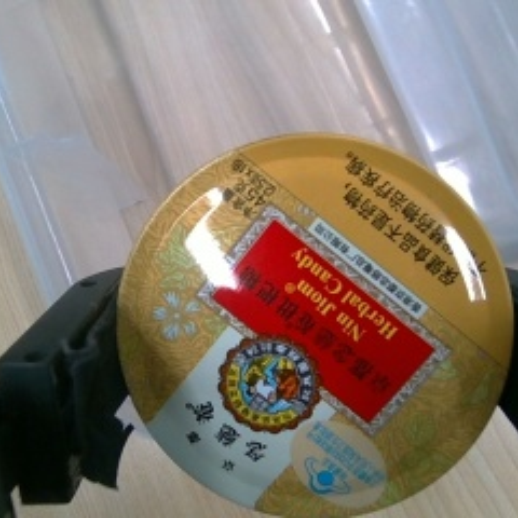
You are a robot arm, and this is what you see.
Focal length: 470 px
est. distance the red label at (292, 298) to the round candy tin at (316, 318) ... 0.5 centimetres
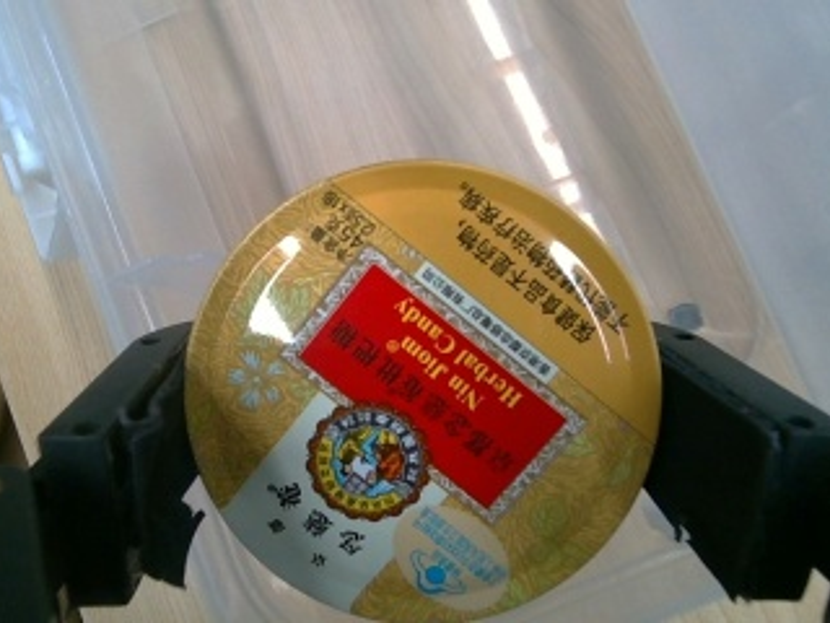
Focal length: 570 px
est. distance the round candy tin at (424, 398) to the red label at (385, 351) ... 0.8 centimetres
